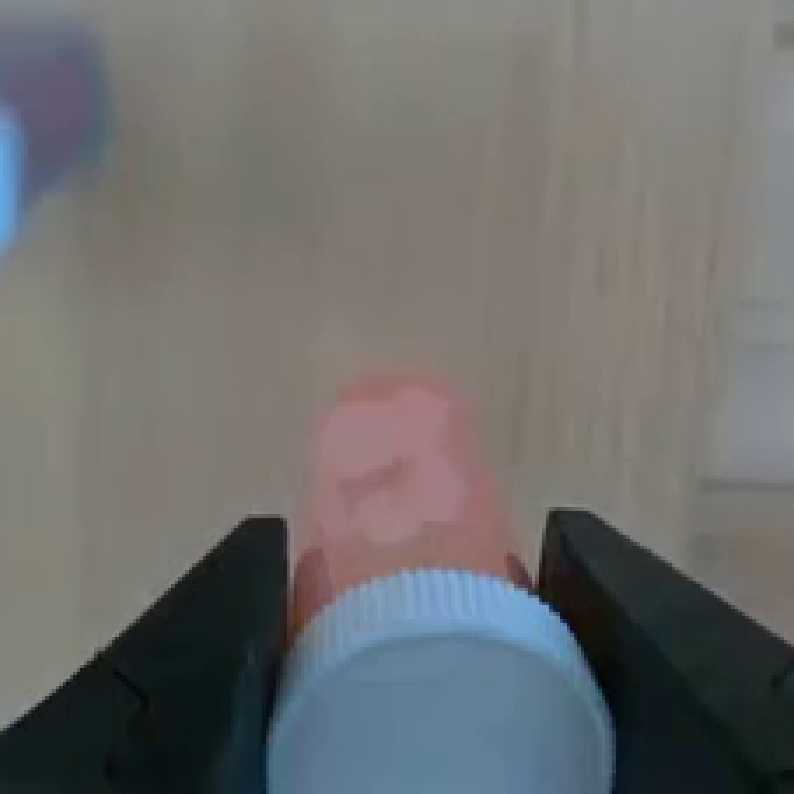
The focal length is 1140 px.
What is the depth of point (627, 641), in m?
0.080
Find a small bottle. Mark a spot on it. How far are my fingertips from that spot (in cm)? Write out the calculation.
Where the fingertips would meet: at (400, 565), depth: about 10.9 cm
Small bottle: at (438, 750), depth: about 8.1 cm
Ahead = object depth - fingertip depth = 8.1 - 10.9 = -2.8 cm
Right of the fingertips: about 0.0 cm
Down from the fingertips: about 0.9 cm
Distance = sqrt(ahead^2 + right^2 + down^2) = sqrt((-2.8)^2 + 0.0^2 + 0.9^2) = 2.9 cm
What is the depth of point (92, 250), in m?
0.160
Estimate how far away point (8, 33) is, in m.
0.140
